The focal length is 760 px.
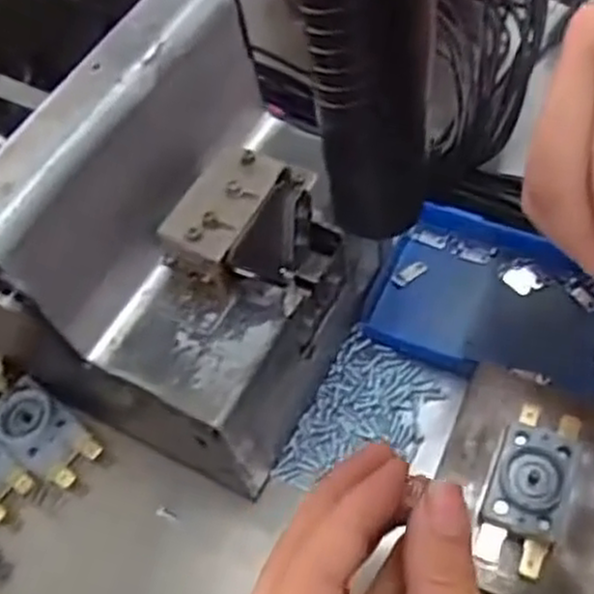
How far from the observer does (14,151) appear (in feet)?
0.717

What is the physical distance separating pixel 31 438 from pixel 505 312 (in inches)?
8.12

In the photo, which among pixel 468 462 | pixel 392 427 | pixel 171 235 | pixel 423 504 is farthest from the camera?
pixel 392 427

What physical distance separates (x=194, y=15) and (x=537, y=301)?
0.189 meters

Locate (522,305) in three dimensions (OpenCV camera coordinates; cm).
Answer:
(10.0, 0.4, 33.1)

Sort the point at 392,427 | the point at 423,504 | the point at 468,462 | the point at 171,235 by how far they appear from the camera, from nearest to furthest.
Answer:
the point at 423,504, the point at 171,235, the point at 468,462, the point at 392,427

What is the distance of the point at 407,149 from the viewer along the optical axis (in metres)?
0.228

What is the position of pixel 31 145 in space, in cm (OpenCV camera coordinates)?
(-7.6, -4.4, 21.9)

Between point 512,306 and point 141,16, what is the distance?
195 millimetres

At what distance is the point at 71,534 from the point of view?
1.068 ft

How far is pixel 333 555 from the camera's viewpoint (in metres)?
0.208

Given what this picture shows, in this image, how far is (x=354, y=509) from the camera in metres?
0.216

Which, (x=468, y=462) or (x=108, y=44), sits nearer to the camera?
(x=108, y=44)

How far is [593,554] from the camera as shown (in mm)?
252

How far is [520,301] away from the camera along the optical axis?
0.332m

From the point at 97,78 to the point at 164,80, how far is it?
0.068ft

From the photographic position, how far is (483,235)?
345mm

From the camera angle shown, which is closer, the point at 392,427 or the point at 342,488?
the point at 342,488

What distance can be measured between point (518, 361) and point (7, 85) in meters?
0.224

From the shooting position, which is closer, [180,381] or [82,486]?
[180,381]

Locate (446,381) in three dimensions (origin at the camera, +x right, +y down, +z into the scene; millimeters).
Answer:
(64, 36, 320)

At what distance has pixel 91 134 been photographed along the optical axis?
0.224 metres

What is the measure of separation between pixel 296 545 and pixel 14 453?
0.153 meters
